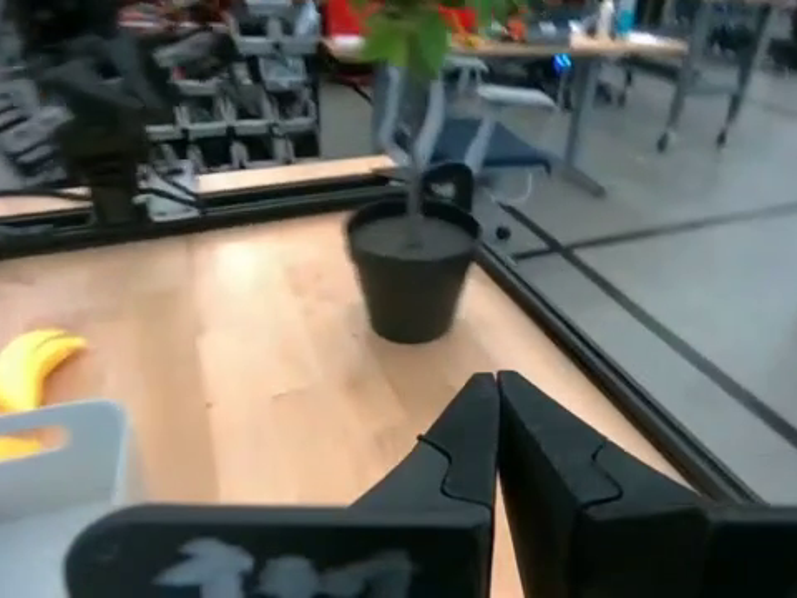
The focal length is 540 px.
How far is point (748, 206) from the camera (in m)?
2.86
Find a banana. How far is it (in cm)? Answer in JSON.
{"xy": [34, 354], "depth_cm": 42.2}
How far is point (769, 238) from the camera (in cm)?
259.5
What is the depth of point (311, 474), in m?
0.38
